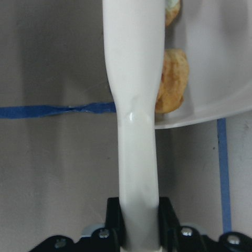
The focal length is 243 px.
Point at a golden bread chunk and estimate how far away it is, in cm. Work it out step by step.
Pixel: (171, 79)
Opposite edges: (168, 113), (179, 49)
Span in pixels = √((179 - 168)² + (113 - 49)²) = 65 px
True span ≈ 5.6 cm
Depth = focal length × true span / span in pixels = 243 × 5.6 / 65 = 20.9 cm
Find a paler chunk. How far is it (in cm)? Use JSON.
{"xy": [174, 9], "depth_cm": 20.8}
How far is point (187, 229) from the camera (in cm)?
11.5
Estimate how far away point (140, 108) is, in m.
0.150
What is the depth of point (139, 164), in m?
0.146
